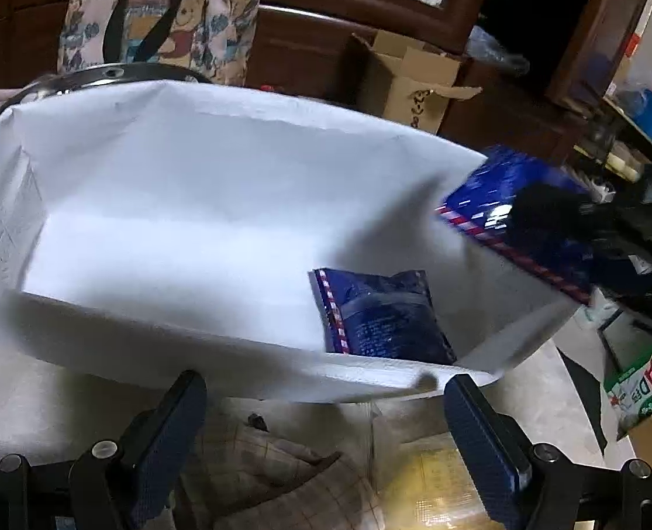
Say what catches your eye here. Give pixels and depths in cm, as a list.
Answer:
- checked cloth [293, 496]: 11.2 cm

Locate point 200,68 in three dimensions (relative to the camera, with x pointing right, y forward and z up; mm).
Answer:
(-142, 350, 227)

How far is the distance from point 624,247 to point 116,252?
26.4cm

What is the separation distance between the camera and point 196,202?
0.22 metres

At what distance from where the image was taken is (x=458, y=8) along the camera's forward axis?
45.6 cm

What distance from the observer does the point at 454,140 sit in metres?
0.62

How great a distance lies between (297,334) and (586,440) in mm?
250

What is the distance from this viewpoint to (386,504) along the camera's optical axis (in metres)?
0.12

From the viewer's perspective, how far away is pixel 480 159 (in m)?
0.22

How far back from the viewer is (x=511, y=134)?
0.63 metres

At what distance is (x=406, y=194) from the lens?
24.0cm

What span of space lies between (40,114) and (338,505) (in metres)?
0.23

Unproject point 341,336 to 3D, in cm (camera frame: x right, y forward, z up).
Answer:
(0.9, 21.1, -4.2)

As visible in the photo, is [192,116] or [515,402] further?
[515,402]

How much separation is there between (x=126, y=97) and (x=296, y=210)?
0.429ft

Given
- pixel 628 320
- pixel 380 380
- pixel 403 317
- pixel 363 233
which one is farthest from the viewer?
pixel 628 320

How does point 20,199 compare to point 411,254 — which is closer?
point 20,199

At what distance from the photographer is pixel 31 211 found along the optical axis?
164 millimetres
